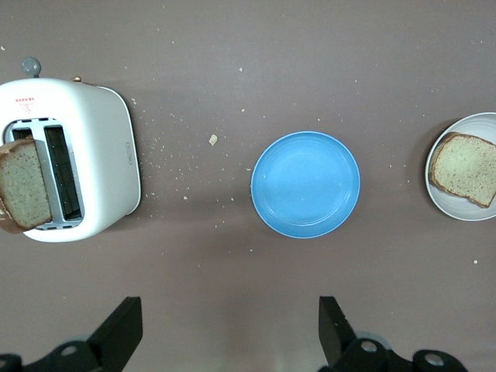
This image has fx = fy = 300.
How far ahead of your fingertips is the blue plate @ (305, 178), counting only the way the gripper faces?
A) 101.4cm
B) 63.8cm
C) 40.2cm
C)
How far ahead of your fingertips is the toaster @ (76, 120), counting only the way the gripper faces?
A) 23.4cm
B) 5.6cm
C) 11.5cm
A)
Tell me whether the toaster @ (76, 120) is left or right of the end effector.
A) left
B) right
A)
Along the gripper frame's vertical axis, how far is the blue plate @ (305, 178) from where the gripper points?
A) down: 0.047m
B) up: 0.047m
B)
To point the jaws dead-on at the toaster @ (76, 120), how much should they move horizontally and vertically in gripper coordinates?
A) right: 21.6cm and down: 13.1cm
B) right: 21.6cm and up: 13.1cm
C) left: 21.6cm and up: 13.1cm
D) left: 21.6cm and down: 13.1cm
C)
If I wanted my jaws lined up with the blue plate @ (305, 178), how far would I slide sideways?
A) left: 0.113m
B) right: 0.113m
B)
